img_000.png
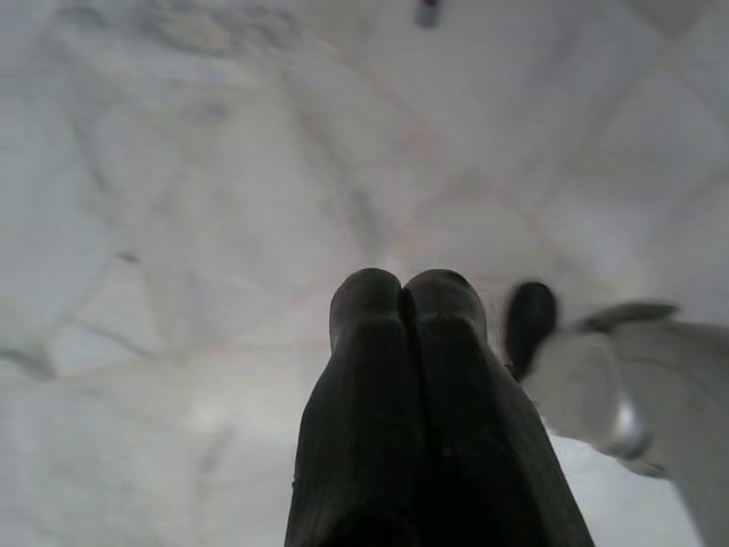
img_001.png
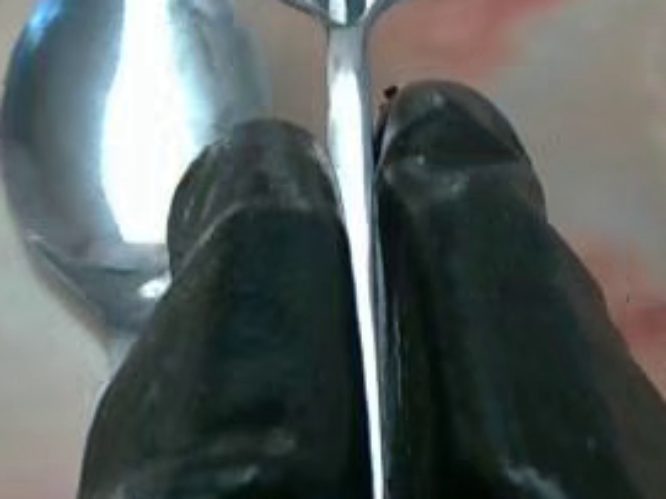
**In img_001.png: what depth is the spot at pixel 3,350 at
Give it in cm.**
About 13.0 centimetres

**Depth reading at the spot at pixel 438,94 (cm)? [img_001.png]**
About 10.0 centimetres

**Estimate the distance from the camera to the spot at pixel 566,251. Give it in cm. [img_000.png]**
About 59.1 centimetres

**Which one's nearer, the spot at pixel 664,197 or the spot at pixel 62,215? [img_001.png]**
The spot at pixel 62,215

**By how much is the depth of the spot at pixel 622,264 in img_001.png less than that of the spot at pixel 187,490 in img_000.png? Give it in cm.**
52.4 centimetres

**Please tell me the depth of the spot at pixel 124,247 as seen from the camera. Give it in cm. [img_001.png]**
About 12.7 centimetres

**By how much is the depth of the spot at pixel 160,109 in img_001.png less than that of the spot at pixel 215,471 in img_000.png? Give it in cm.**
53.0 centimetres

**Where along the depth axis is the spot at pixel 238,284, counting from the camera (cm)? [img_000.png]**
About 64.1 centimetres

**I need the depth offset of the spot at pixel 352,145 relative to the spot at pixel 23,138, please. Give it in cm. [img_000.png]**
About -16.2 centimetres

